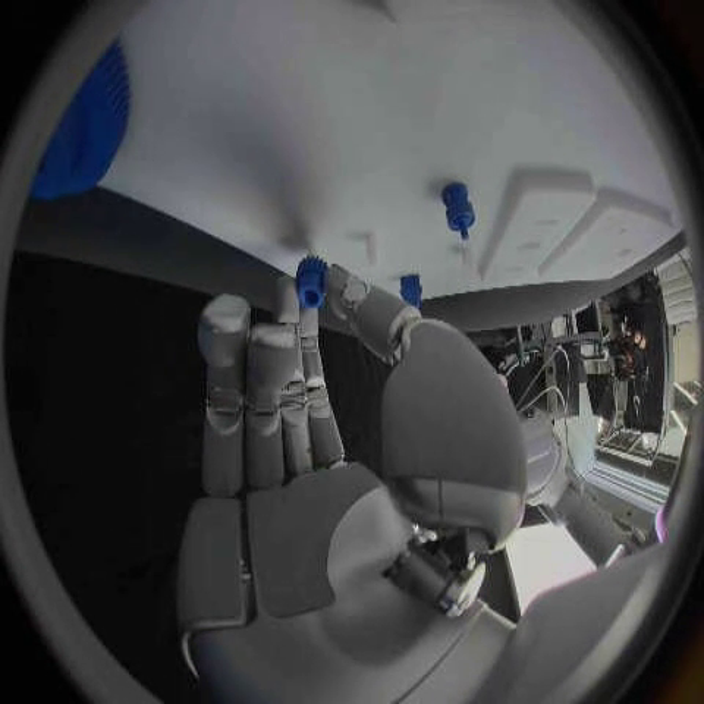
Relative to the camera, the surface at (x=231, y=176) sits at a depth of 63 millimetres.
Relative to the camera, the surface at (x=247, y=173) sits at a depth of 64 millimetres.
Relative to the camera, the surface at (x=459, y=184) sits at a depth of 72 millimetres.
Relative to the camera, the surface at (x=242, y=184) sits at a depth of 69 millimetres.
Relative to the camera, the surface at (x=390, y=283) sits at a depth of 195 millimetres.
Relative to the camera, the surface at (x=430, y=145) sits at a depth of 57 millimetres.
The depth of the surface at (x=286, y=213) is 92 millimetres.
The surface at (x=286, y=213) and the surface at (x=242, y=184) are 28 millimetres apart.
